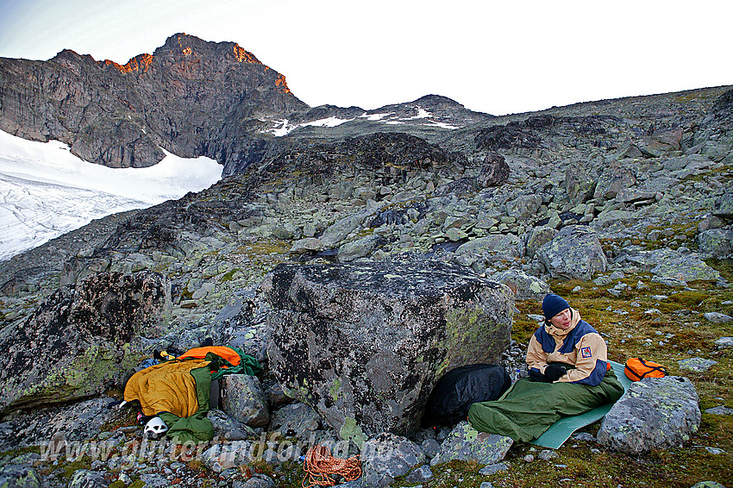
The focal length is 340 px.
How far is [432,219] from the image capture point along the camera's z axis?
1934 centimetres

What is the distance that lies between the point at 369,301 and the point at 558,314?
2420mm

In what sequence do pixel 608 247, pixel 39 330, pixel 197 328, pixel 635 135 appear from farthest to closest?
pixel 635 135, pixel 608 247, pixel 197 328, pixel 39 330

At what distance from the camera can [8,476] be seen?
3396mm

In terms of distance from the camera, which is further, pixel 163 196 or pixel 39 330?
pixel 163 196

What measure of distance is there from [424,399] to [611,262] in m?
8.90

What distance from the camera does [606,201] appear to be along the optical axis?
14625mm

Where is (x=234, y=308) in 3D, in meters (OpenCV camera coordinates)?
(-3.49, 1.69, 9.05)

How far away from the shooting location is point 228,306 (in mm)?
9586

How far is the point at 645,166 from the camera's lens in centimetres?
1633

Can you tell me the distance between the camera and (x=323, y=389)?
486 centimetres

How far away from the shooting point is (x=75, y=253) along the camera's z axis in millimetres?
31828

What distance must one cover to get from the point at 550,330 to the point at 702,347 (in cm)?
278

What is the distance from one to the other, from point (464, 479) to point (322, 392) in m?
2.33

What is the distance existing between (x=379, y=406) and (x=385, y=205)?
22.1 meters

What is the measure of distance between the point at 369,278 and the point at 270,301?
173 cm

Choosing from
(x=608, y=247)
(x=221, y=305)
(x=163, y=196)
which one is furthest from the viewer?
(x=163, y=196)

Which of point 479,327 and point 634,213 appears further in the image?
point 634,213

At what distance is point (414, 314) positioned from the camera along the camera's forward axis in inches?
169

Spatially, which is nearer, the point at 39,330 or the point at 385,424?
the point at 385,424

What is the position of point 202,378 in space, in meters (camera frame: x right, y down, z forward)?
(-2.52, 2.07, 5.27)

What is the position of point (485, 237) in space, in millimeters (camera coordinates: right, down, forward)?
(5199, -284, 15070)

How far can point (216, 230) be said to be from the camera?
1074 inches
